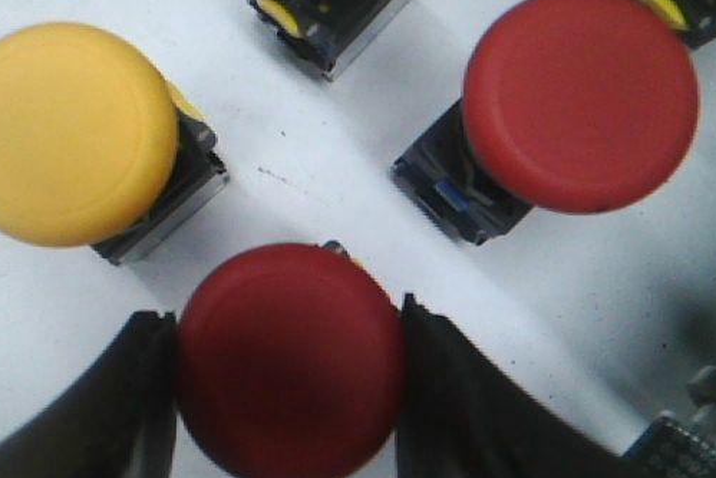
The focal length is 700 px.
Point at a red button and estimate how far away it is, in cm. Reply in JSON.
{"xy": [580, 106], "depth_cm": 11.5}
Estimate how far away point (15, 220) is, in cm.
11.5
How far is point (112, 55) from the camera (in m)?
0.117
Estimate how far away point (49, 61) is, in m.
0.117
